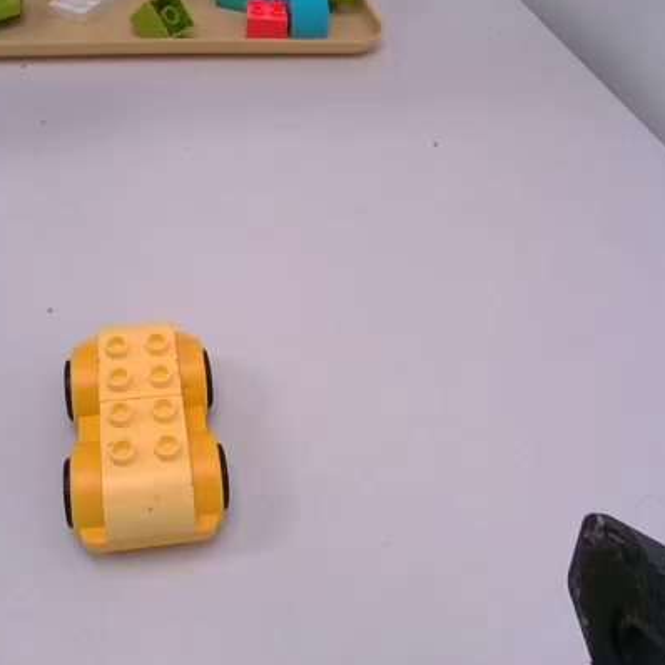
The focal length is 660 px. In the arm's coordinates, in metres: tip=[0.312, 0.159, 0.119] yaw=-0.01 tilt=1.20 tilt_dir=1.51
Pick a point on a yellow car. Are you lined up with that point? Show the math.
Yellow car: pixel (144, 478)
Going straight down, the gripper lands: below the image
Error right in the image ≈ -0.027 m
Error up in the image ≈ 0.076 m
Image right, in the arm's axes = (cos(yaw), sin(yaw)) = (cos(-0.01), sin(-0.01)) = (1.000, -0.010)
Image up, in the arm's axes = (-sin(yaw), cos(yaw)) = (0.010, 1.000)
Move = error right · image right + error up · image up = -0.027 · (1.000, -0.010) + 0.076 · (0.010, 1.000) = (-0.026, 0.076) m
Goal = tip + move = (0.312, 0.159) + (-0.026, 0.076) = (0.286, 0.235) m
Length of the move = √((-0.026)² + 0.076²) = 0.080 m
Lined up (within 0.02 m)? 0.080 ≥ 0.02, so no
